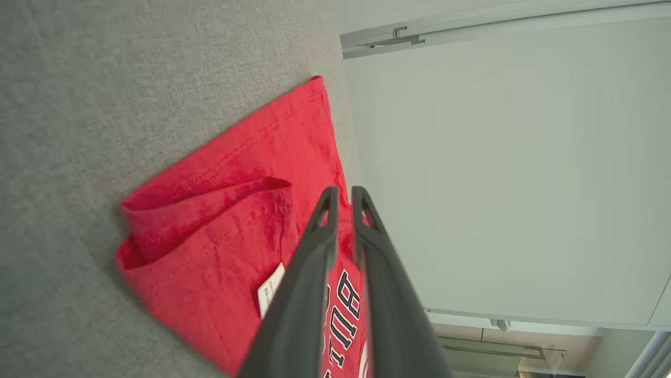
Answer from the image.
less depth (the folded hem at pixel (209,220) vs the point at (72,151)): point at (72,151)
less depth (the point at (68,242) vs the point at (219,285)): point at (68,242)
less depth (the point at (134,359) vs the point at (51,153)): point at (51,153)
